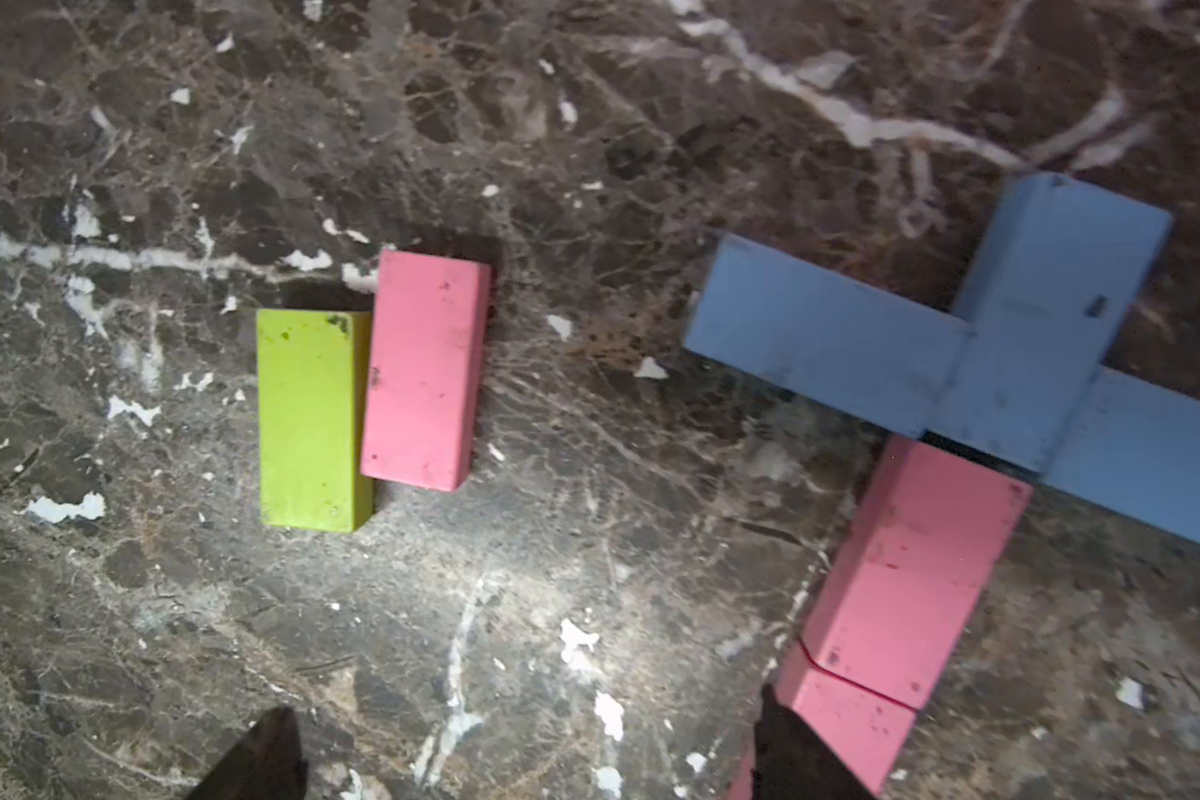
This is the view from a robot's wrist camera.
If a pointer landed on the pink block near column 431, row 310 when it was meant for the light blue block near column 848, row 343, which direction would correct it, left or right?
Right

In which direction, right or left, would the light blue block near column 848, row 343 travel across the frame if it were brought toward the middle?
Left

